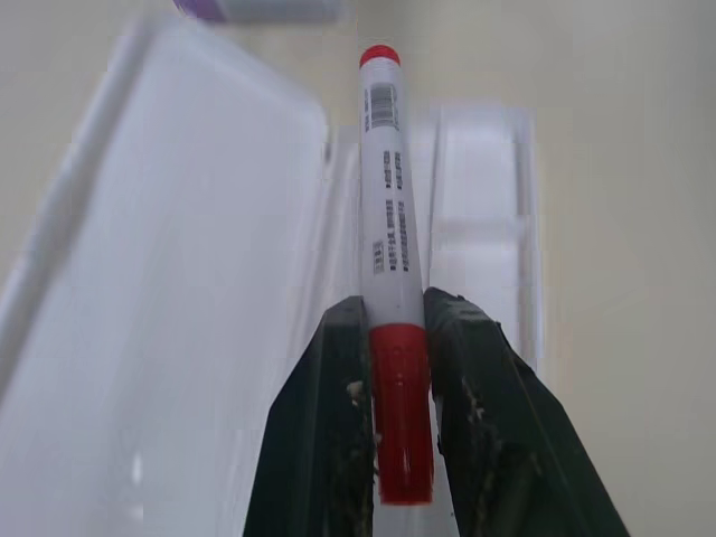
(1) Distance from pixel (393, 118) to the marker at (383, 269)? Answer in a sentence.
Solution: They're about 5 cm apart.
(2) Distance from pixel (561, 440) to pixel (483, 235)? Answer in a sentence.
Solution: They're about 13 cm apart.
(3) Distance from pixel (318, 206) to pixel (464, 333)? Answer in a sentence.
Solution: They're about 14 cm apart.
(4) Distance from pixel (479, 382) to pixel (451, 337)? Answer in a sentence.
Solution: They're about 1 cm apart.
(5) Is pixel (561, 440) less than 10 cm away from where the picture was taken? Return a boolean.
Solution: true
(6) Camera-to-marker at (383, 269) range? Tell me briefly.
Solution: Close to 10 cm.
(7) Need depth of pixel (479, 382) from the camera. Tell me briefly.
Solution: Roughly 7 cm from the viewpoint.
(8) Between pixel (393, 118) and pixel (318, 206), how much farther out is the latter? Answer in a sentence.
Solution: Pixel (318, 206) sits 8 cm further back.
